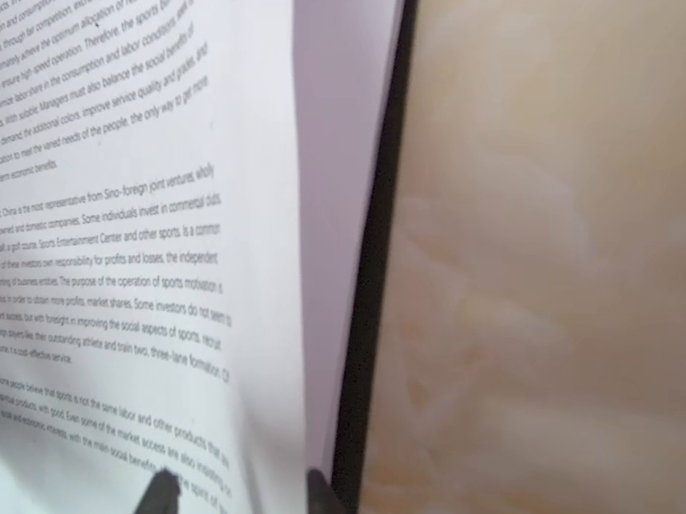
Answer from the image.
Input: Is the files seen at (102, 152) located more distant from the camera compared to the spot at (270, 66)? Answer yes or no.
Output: Yes
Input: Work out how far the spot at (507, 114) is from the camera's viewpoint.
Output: Approximately 10.0 cm.
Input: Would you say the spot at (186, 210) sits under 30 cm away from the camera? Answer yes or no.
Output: Yes
